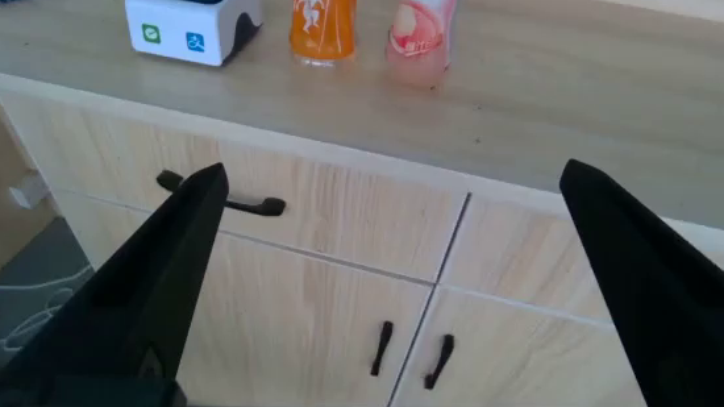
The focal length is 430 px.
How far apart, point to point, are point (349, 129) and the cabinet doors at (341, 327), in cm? around 31 cm
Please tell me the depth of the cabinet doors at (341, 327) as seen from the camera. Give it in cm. around 59 cm
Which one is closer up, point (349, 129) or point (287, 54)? point (349, 129)
